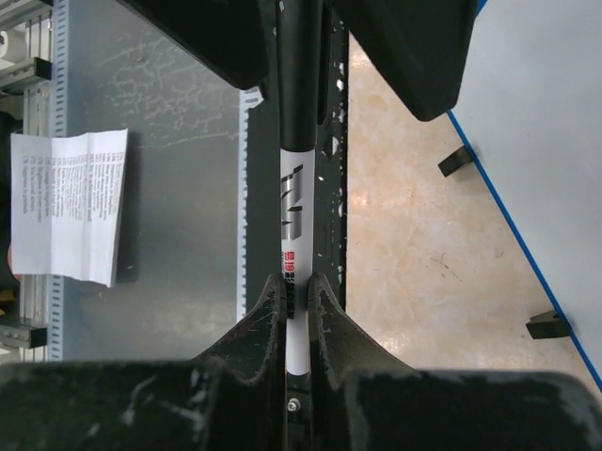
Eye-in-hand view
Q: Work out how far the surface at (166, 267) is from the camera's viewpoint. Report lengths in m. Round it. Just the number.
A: 0.52
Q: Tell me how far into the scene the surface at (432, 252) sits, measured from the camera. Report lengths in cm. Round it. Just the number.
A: 36
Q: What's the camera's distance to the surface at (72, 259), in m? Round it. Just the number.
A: 0.61
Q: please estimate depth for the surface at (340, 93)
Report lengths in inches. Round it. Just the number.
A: 16
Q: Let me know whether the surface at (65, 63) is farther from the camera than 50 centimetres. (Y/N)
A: Y.
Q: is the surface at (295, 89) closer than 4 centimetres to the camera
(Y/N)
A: N.
